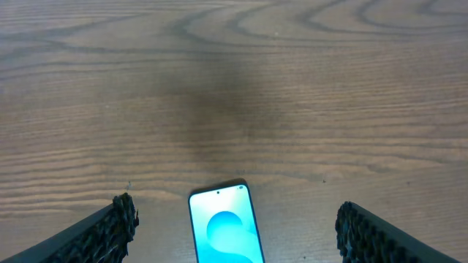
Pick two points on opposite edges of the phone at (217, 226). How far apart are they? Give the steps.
Real size ≈ 7.4 cm
Endpoints: (193, 232), (255, 219)
Size in the image = √((255 - 193)² + (232 - 219)²) = 63 px
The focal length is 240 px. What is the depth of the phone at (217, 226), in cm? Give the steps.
Depth = focal length × real size / size in the image = 240 × 7.4 / 63 = 28.2 cm
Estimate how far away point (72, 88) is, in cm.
33.3
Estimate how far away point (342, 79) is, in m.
0.341
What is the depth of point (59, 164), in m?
0.303
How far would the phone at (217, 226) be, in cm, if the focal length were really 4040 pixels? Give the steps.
Depth = focal length × real size / size in the image = 4040 × 7.4 / 63 = 474.5 cm
